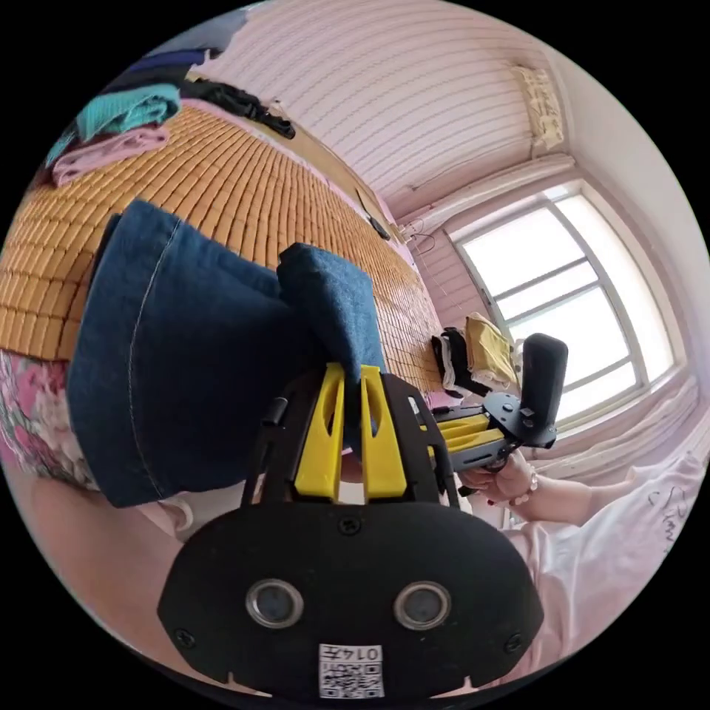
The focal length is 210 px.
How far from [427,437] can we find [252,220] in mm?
435

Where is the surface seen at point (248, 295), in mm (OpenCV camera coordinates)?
(-121, -73, 204)

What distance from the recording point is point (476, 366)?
0.709 meters

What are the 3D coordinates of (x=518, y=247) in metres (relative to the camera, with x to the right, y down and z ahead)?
(1.629, -1.166, 1.556)

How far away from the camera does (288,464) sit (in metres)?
0.065

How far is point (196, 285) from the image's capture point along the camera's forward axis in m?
0.157

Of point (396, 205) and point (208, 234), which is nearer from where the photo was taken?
point (208, 234)

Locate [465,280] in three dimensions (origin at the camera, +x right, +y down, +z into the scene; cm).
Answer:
(101.0, -76.4, 172.7)

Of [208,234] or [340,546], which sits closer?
[340,546]

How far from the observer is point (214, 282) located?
174 mm

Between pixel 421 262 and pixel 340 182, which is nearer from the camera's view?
pixel 340 182

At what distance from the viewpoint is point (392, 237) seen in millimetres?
1259

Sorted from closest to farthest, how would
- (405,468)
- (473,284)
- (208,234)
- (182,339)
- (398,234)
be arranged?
(405,468) < (182,339) < (208,234) < (398,234) < (473,284)

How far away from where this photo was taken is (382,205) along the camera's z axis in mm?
1539

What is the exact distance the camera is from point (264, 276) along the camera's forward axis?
22.5 centimetres

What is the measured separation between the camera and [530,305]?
1.499 metres

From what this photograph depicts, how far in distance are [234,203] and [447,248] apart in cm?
212.0

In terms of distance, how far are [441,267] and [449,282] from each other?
198mm

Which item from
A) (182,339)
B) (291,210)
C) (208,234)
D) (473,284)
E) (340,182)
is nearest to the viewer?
(182,339)

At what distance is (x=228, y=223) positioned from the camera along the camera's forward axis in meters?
0.259

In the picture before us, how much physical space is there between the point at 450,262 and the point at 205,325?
2182mm

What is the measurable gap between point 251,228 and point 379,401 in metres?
0.380

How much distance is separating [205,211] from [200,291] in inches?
8.02
